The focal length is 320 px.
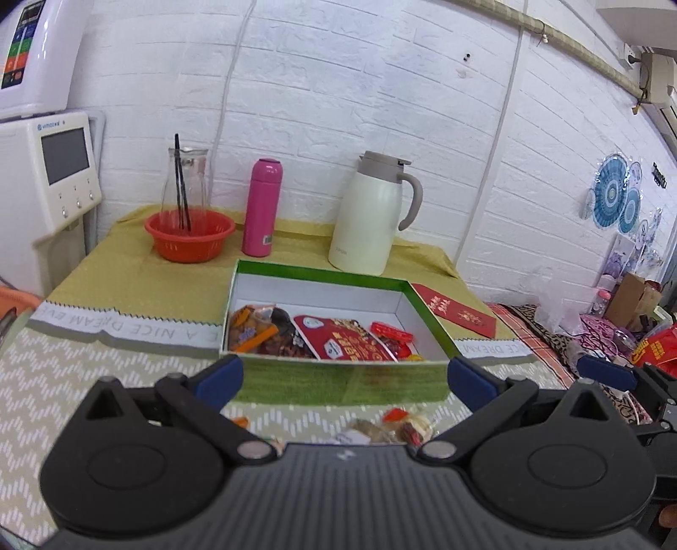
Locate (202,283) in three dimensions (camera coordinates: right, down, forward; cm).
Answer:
(-24.6, 0.3, 48.9)

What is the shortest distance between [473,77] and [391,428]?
2.591ft

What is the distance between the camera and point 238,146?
0.606m

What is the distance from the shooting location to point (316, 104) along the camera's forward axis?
0.600 metres

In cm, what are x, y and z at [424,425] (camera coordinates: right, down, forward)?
(7.9, 15.1, 30.0)

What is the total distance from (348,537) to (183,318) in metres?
0.430

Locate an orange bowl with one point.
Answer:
[189, 231]

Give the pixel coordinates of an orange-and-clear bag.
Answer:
(249, 323)

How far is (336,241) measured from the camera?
0.680 m

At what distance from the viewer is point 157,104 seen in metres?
0.508

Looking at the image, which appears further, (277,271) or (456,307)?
(456,307)

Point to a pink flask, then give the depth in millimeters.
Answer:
(262,207), 597 millimeters

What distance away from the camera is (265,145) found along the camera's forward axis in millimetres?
619

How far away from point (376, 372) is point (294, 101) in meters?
0.566

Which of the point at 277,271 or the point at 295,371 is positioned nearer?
the point at 295,371

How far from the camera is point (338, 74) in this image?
1.891 ft

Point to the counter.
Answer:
(84,380)

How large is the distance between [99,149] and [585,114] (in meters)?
1.410

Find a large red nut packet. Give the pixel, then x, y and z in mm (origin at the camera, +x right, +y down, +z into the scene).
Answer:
[342,340], at (-8, 74, 393)

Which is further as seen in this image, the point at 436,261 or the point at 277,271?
the point at 436,261

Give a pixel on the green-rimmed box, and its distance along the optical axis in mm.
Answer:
(321, 274), 488 mm

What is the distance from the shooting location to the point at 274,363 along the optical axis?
0.285 metres

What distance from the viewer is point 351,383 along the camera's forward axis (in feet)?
1.054
